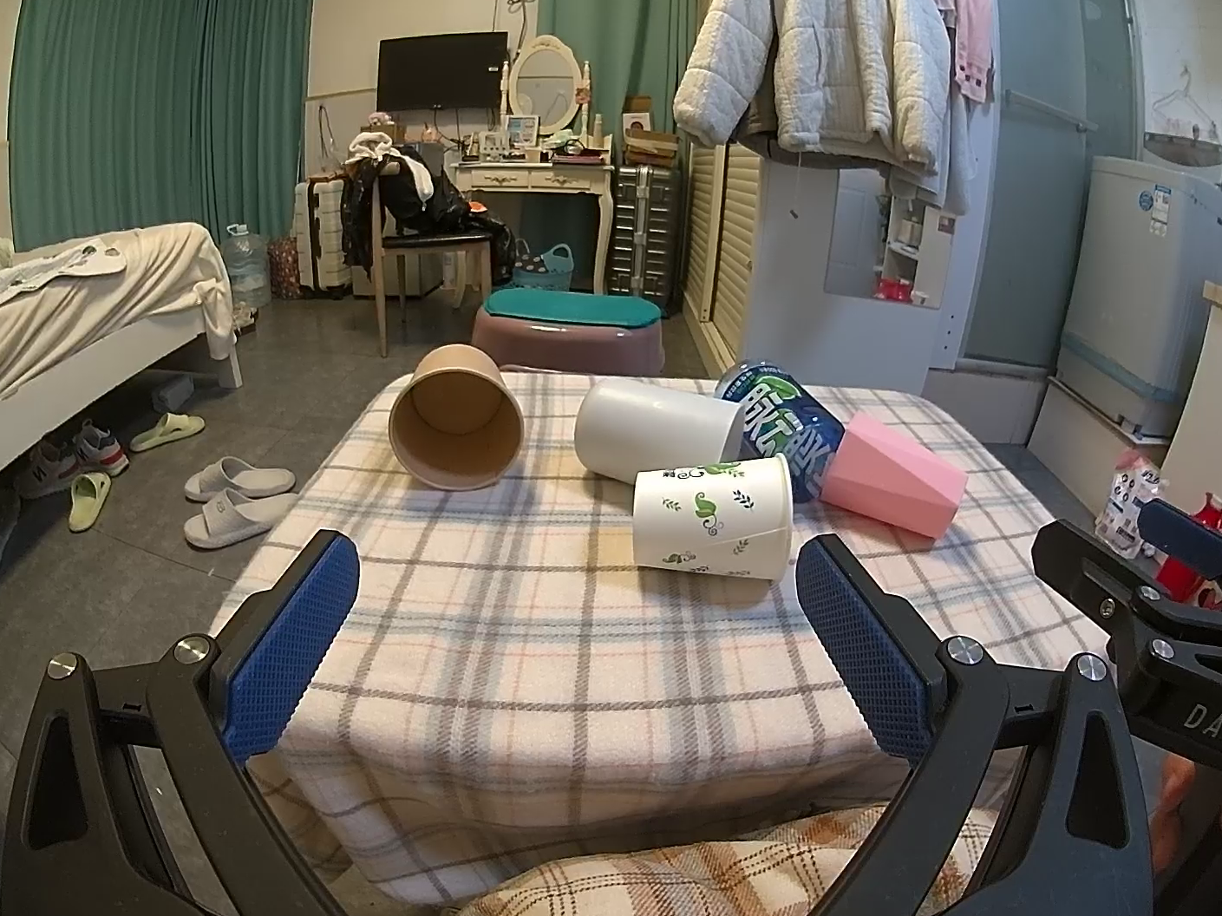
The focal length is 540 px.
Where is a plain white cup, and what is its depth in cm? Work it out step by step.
Location: (657, 431)
Edges: (576, 419), (740, 455)
Size in pixels = √((740 - 576)² + (455 - 419)²) = 168 px
True size ≈ 11.2 cm
Depth = focal length · true size / size in pixels = 540 · 11.2 / 168 = 36.0 cm
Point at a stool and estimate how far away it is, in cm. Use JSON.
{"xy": [571, 330], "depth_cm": 85.0}
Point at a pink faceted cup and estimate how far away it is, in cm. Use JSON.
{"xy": [896, 477], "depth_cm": 29.6}
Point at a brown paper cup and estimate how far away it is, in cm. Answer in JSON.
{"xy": [458, 429], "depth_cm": 41.3}
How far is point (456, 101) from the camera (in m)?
2.50
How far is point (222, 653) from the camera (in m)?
0.06
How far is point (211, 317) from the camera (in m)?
1.40
